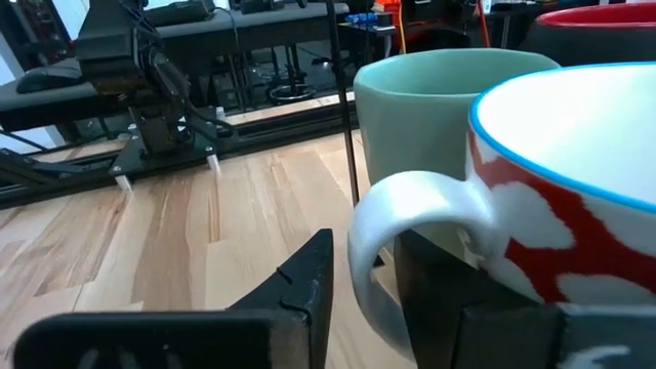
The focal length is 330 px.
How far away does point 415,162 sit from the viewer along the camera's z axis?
0.14 metres

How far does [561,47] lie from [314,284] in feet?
0.52

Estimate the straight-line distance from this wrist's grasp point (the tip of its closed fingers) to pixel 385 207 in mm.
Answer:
41

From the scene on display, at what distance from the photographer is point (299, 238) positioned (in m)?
0.28

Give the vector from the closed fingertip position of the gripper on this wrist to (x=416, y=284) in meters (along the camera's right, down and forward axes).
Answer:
(0.010, 0.006, -0.027)

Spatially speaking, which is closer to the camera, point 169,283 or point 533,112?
point 533,112

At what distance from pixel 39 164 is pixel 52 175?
19 millimetres

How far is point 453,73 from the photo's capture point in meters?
0.18

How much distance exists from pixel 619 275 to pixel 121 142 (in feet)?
1.97

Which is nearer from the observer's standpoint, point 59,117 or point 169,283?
point 169,283

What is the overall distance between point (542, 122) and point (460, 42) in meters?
2.41

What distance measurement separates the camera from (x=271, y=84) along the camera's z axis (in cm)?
326.1

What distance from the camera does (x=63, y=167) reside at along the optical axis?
15.83 inches

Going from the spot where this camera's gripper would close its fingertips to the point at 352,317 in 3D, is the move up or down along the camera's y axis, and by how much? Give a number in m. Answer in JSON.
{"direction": "down", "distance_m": 0.065}

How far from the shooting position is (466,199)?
6.9cm

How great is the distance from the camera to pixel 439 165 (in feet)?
0.43

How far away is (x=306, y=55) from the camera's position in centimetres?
352.0

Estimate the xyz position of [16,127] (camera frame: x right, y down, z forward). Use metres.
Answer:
(-0.577, -0.105, 0.600)

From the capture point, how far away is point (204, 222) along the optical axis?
12.50 inches

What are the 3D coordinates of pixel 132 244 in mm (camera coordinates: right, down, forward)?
(-182, 54, 299)

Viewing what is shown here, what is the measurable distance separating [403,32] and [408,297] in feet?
7.13

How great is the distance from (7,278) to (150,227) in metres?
0.11

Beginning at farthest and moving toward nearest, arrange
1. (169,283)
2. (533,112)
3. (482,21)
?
(482,21) → (169,283) → (533,112)

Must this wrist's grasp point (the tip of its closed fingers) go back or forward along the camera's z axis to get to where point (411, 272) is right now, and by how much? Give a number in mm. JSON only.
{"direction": "back", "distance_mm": 24}

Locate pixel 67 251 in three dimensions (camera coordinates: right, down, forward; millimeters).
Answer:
(-244, 61, 301)

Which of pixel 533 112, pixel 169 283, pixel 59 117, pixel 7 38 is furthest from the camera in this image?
pixel 7 38

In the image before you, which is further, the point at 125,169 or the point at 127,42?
the point at 125,169
